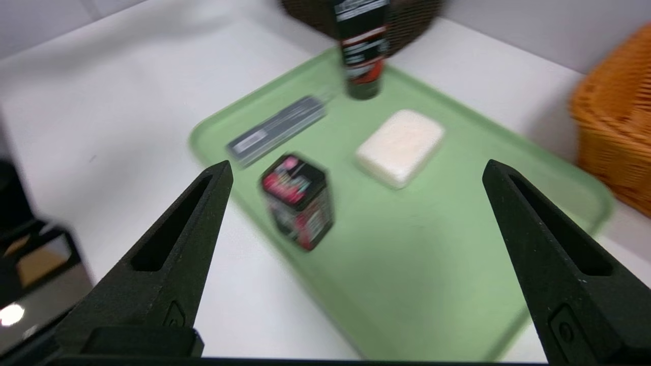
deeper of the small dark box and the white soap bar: the white soap bar
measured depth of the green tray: 31 cm
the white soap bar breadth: 6 cm
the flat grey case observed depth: 38 cm
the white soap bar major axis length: 9 cm
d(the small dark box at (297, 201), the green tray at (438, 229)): 15 cm
